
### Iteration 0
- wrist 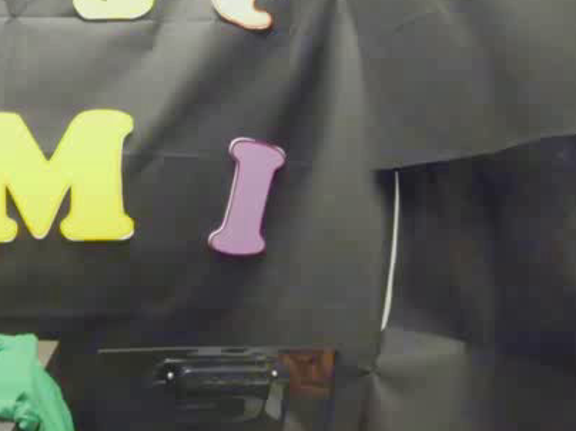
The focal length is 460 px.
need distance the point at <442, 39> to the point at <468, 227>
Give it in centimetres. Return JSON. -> {"estimate_cm": 42.9}
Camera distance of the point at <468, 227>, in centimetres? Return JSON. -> {"estimate_cm": 87.9}

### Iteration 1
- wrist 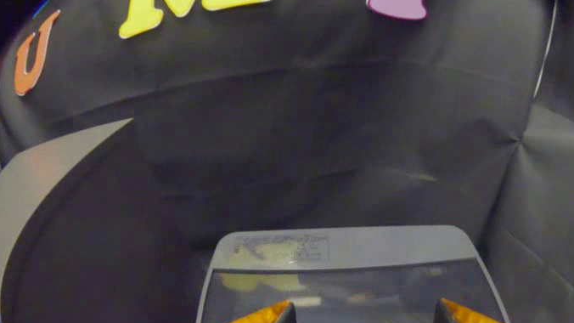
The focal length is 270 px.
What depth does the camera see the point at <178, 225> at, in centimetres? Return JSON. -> {"estimate_cm": 84.0}
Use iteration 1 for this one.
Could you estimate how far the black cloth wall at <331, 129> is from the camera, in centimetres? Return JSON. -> {"estimate_cm": 64.1}
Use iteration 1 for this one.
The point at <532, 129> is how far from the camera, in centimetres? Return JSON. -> {"estimate_cm": 44.9}
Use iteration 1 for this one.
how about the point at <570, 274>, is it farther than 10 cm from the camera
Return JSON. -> {"estimate": true}
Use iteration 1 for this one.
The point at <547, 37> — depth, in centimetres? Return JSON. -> {"estimate_cm": 34.4}
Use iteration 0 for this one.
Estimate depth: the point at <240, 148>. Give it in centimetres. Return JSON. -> {"estimate_cm": 99.8}
